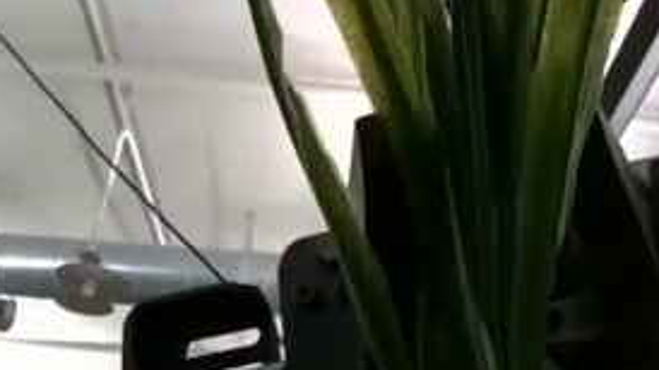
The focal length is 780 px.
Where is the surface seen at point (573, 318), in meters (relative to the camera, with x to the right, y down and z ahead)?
(0.047, 0.025, 0.142)

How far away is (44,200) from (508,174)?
145.62 inches

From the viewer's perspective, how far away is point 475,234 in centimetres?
10.0

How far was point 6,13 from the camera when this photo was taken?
275.4 centimetres

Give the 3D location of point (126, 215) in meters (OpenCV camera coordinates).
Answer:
(-0.905, 0.146, 3.636)

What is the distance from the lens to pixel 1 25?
2.795 meters

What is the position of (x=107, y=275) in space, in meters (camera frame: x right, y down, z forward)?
(-0.882, 0.370, 3.213)

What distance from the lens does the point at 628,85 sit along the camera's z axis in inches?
67.94

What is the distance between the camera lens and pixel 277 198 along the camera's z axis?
11.203 feet

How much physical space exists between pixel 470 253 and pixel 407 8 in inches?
1.35

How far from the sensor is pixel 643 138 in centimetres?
310.3

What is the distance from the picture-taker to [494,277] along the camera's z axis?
9.9 centimetres

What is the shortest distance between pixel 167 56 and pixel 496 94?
2.820 m

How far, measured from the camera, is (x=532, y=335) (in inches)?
3.65

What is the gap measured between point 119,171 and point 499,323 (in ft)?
10.587

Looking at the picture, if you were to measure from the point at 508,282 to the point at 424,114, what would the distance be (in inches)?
0.98

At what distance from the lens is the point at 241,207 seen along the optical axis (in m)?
3.490

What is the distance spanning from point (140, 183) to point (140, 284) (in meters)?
0.442
